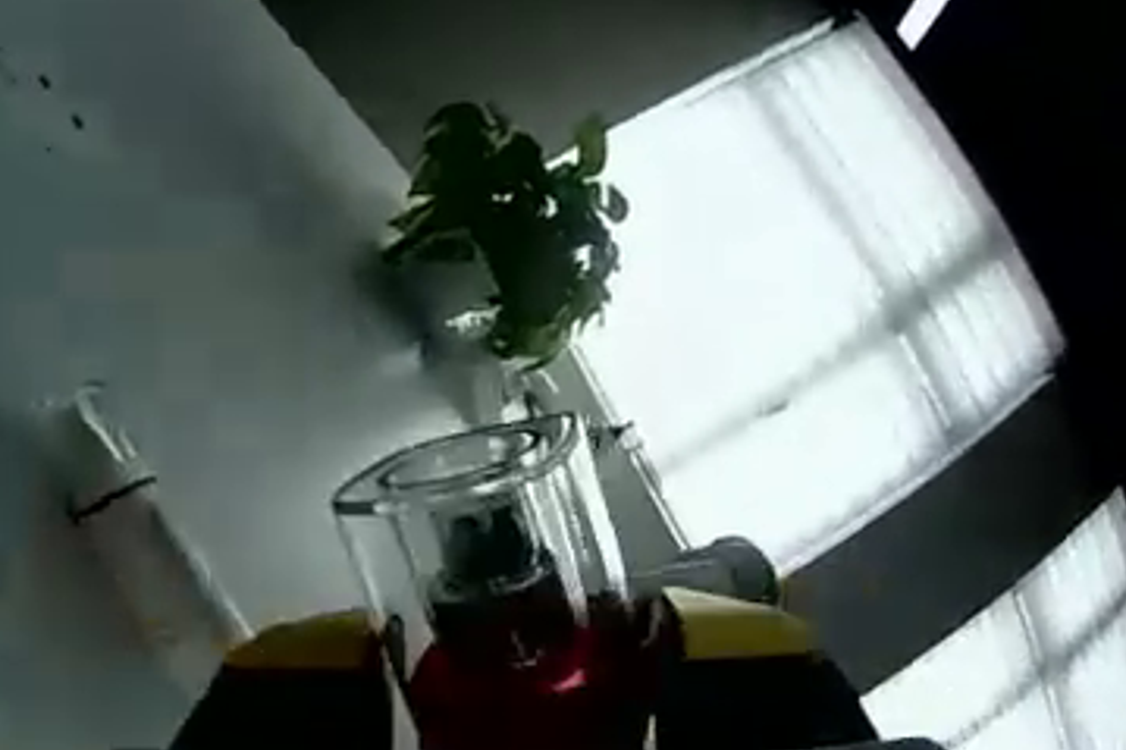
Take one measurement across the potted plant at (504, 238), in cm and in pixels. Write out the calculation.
True span ≈ 30.8 cm
Edge pixels: (481, 346), (527, 137)
Span in the image = sqrt((527 - 481)^2 + (346 - 137)^2) = 214 px
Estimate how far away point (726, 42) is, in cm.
245.1
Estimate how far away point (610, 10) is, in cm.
250.6
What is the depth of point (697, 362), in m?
2.35
